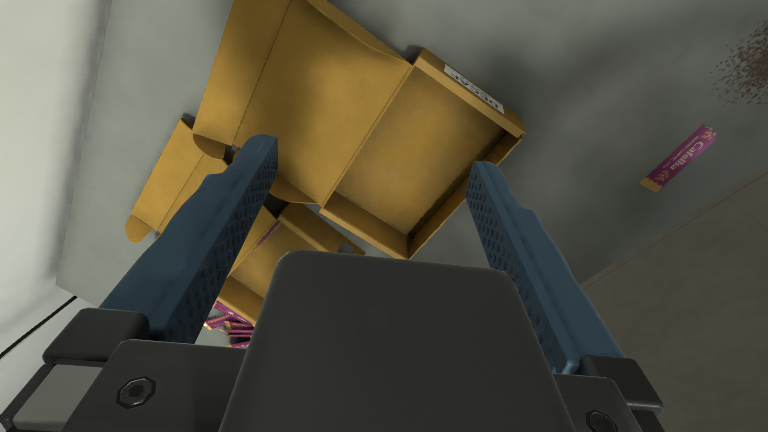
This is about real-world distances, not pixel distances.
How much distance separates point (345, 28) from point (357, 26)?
0.027 m

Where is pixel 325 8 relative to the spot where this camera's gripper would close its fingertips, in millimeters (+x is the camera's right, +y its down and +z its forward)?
(-45, -152, 161)

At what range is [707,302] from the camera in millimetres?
1373

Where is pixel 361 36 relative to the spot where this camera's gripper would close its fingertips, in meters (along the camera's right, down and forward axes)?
(-0.015, -0.129, 0.162)

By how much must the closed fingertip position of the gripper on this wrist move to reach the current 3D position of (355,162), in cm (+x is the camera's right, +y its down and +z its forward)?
(-3.0, -4.2, 29.9)

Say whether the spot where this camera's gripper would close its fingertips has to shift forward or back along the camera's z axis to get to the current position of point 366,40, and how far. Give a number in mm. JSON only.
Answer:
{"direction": "forward", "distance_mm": 162}

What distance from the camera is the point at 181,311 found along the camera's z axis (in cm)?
8.3

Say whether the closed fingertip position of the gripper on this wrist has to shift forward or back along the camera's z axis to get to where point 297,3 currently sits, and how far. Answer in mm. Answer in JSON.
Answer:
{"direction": "forward", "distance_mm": 186}

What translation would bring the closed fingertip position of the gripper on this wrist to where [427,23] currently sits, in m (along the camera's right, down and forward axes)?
(0.045, -0.161, 0.205)

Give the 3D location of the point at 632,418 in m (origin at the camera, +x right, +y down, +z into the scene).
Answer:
(0.038, 0.031, 0.061)

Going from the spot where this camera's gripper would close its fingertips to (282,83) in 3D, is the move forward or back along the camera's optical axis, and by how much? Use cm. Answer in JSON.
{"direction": "forward", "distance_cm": 22.8}

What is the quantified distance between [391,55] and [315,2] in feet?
0.246

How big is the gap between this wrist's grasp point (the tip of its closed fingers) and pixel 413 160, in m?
0.290

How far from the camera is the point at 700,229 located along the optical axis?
1.231 meters

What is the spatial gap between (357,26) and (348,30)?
0.088 ft

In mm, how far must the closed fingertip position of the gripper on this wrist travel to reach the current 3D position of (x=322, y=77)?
247

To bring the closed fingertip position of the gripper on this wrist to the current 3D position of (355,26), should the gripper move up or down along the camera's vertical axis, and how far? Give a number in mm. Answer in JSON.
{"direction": "up", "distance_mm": 143}

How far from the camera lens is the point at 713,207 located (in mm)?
1185

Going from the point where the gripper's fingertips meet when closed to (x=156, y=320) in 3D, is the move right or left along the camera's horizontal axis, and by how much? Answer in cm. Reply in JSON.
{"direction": "left", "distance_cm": 4.1}

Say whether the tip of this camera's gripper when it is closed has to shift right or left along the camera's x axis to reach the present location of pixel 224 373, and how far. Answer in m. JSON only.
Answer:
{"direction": "left", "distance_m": 0.020}
